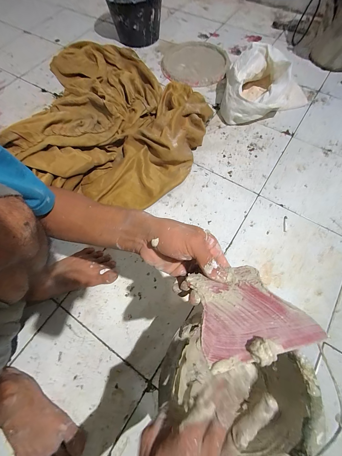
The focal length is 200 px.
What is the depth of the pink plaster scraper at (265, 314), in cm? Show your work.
Edge pixels: (204, 356), (326, 333)
Real span ≈ 13.2 cm
Span in the image = √((326 − 204)² + (356 − 333)²) = 124 px
Distance from the camera = focal length × real span / span in the image = 200 × 13.2 / 124 = 21.3 cm
